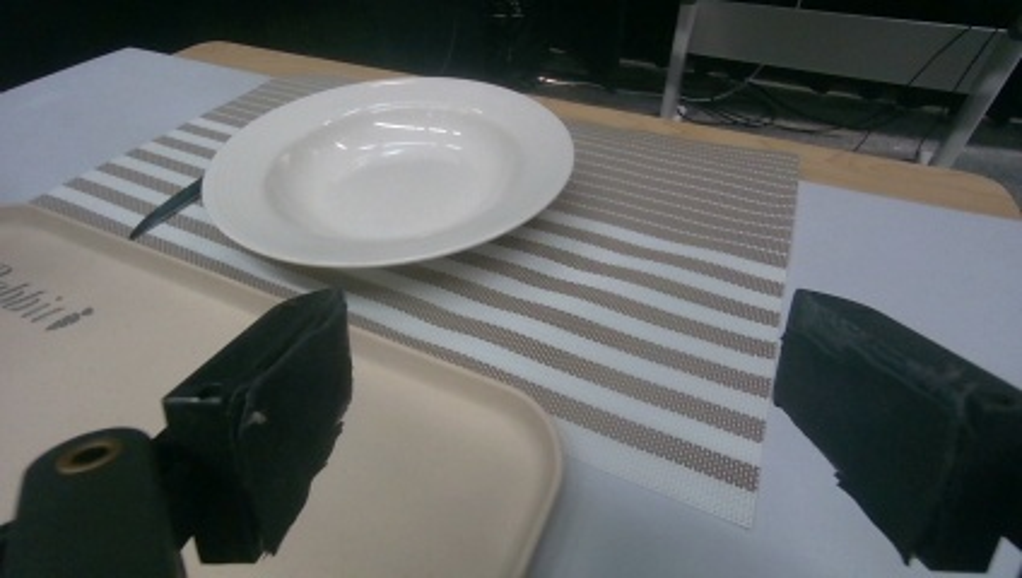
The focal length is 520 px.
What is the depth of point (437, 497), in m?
0.19
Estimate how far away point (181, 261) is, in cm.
27.2
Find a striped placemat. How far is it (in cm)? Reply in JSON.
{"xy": [611, 307], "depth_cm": 26.3}
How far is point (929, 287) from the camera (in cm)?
27.0
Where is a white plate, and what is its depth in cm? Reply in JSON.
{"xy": [389, 172], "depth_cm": 34.4}
